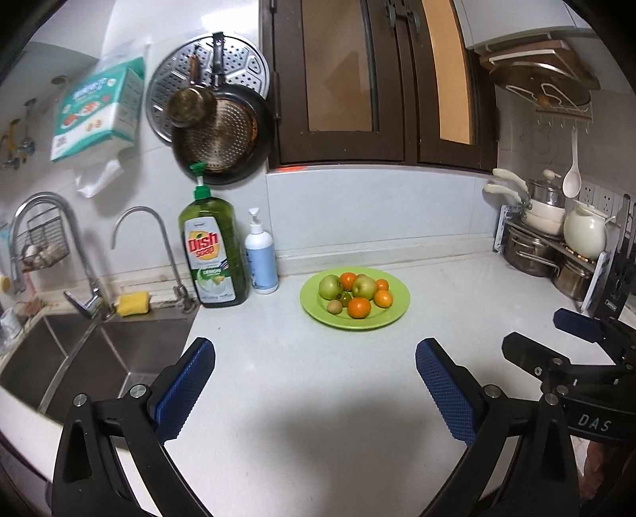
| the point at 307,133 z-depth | 537 mm |
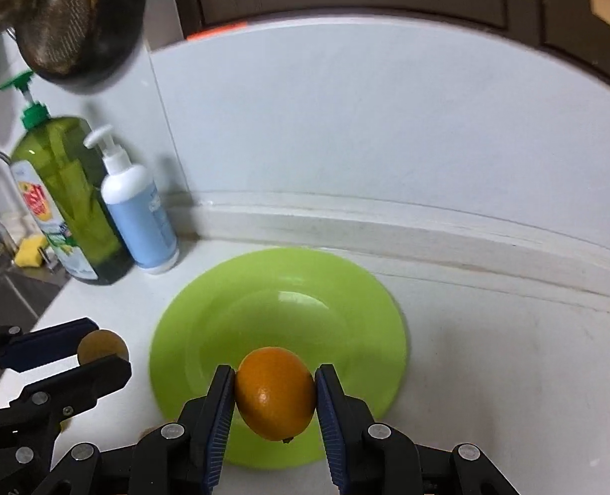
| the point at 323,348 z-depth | 250 mm |
